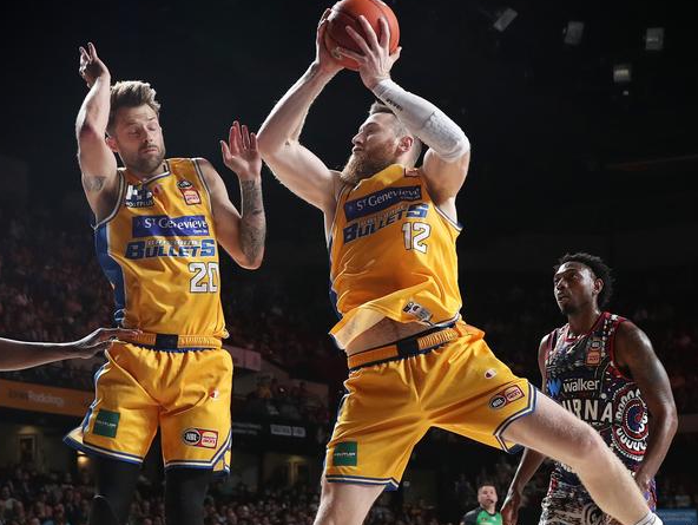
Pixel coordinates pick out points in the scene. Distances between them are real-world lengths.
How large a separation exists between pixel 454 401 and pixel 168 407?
51.5 inches

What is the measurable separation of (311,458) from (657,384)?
20.5 m

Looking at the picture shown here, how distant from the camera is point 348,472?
410 cm

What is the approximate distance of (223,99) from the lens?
62.3 feet

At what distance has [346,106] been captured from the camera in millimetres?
19507

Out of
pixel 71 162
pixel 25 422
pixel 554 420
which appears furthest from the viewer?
pixel 71 162

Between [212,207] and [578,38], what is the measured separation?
1457 centimetres

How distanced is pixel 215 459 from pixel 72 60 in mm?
14213

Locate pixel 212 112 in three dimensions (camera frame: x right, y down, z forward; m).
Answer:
(-2.56, -2.82, 19.26)

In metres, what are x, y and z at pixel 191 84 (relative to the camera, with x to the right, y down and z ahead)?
(-2.83, -3.20, 18.44)

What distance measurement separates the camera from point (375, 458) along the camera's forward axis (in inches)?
162

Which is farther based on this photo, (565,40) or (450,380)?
(565,40)

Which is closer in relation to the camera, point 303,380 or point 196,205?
point 196,205

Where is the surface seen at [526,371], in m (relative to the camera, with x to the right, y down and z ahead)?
(4.50, 2.75, 25.91)

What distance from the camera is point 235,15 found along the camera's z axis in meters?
16.9

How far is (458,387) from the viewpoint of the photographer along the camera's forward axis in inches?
163

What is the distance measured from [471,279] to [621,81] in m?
11.0

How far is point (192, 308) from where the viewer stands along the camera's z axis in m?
4.68

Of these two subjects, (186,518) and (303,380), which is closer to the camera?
(186,518)

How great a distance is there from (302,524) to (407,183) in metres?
14.0

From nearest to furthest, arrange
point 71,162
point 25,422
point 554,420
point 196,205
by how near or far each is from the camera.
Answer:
point 554,420 < point 196,205 < point 25,422 < point 71,162

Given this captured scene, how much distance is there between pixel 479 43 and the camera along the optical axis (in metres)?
18.4

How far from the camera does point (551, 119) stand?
2156 centimetres
